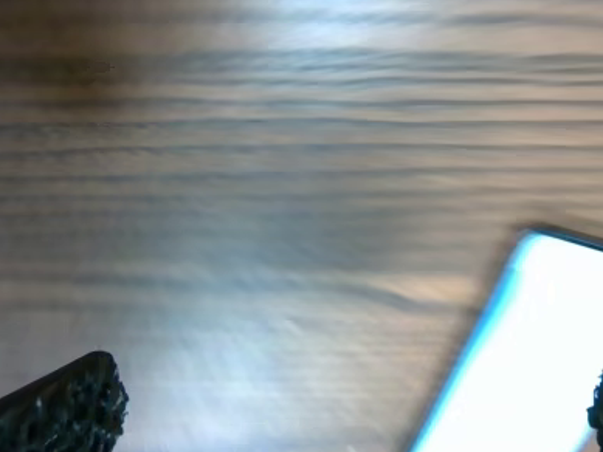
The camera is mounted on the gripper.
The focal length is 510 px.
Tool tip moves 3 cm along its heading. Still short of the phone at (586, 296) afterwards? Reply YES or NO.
YES.
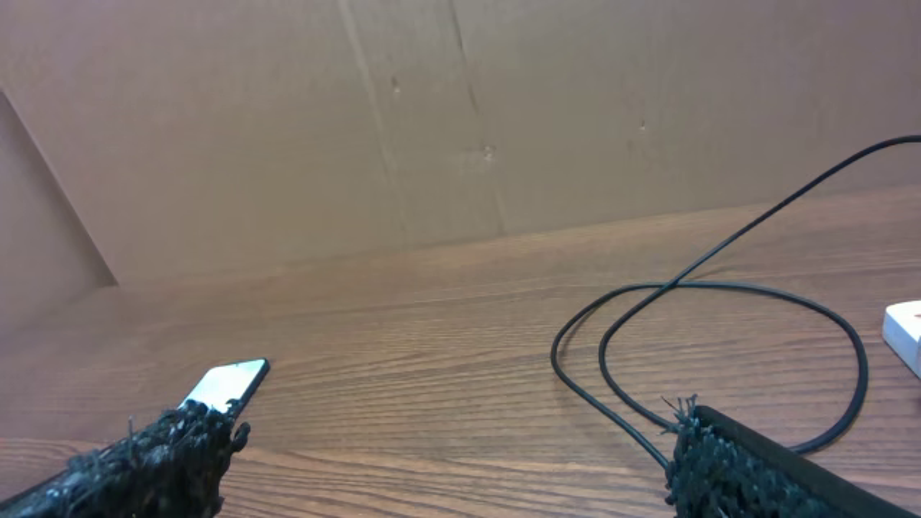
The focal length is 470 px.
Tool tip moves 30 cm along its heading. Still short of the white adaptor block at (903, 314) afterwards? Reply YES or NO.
NO.
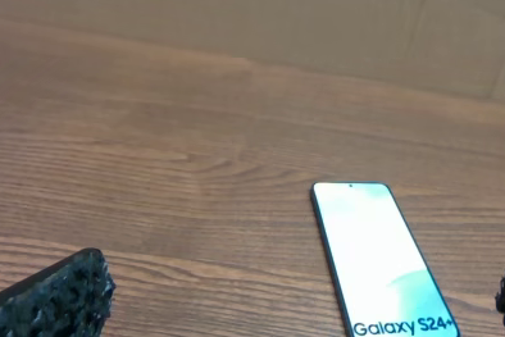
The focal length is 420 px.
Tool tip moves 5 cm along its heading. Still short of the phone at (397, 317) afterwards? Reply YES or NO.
YES.
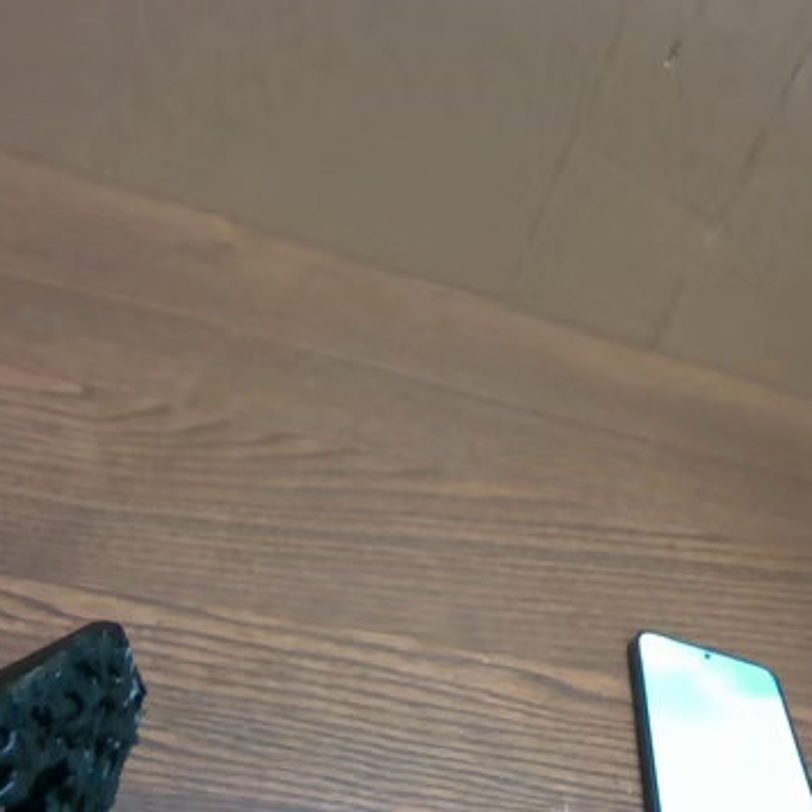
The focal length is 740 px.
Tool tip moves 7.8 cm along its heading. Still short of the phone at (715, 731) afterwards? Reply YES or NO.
YES.
